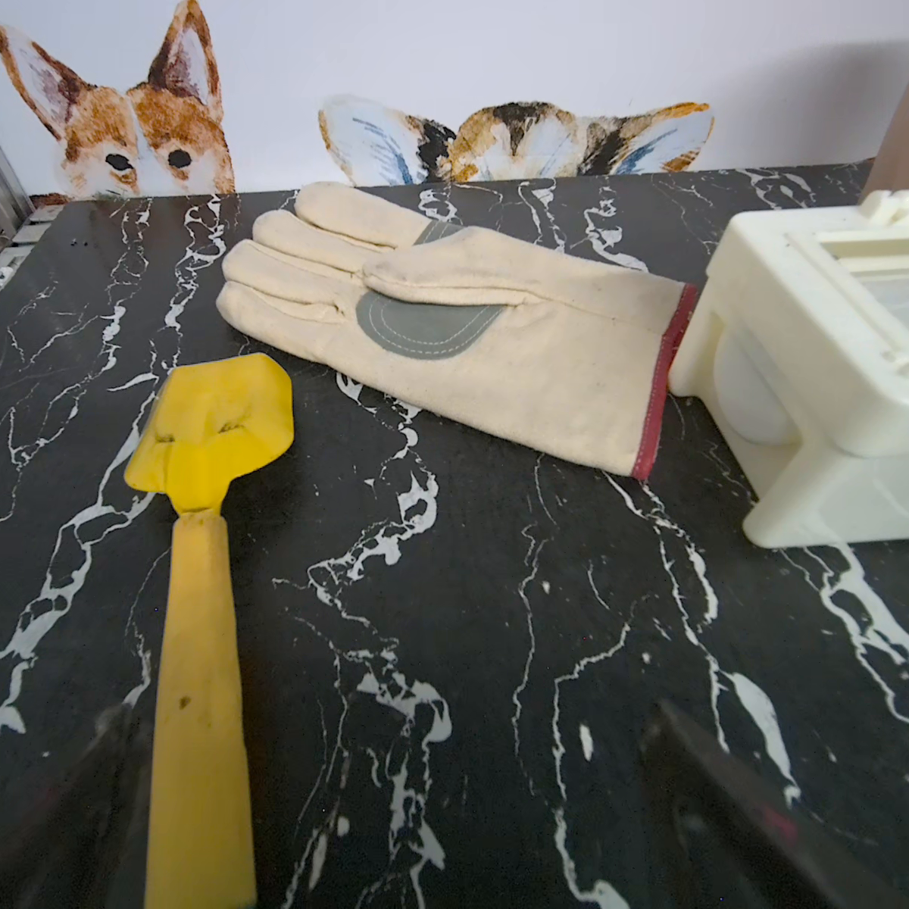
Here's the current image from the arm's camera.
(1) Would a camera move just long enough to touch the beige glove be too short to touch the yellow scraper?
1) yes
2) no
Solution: 2
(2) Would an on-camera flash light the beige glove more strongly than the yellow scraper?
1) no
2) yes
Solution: 1
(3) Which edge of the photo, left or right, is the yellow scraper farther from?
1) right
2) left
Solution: 1
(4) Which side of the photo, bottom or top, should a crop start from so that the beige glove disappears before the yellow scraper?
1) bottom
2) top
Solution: 2
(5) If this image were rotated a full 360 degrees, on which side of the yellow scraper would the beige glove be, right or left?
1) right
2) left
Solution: 1
